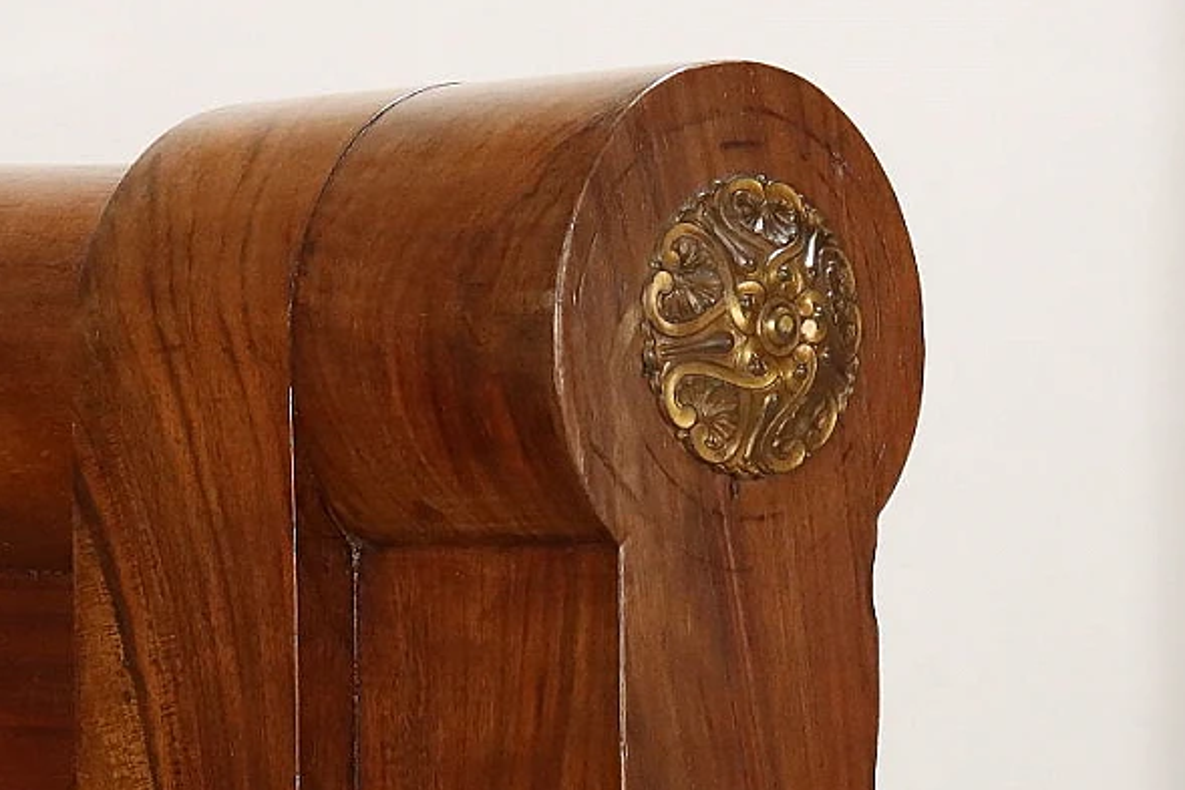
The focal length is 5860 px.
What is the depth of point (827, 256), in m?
1.131
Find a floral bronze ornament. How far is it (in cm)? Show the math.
Location: (751, 328)
Edges: (743, 173), (759, 475)
Size in pixels = √((759 − 743)² + (475 − 173)²) = 302 px
Physical size ≈ 5.7 cm
Depth = focal length × physical size / size in pixels = 5860 × 5.7 / 302 = 110.6 cm
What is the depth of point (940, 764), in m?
2.304
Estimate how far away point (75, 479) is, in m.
1.182
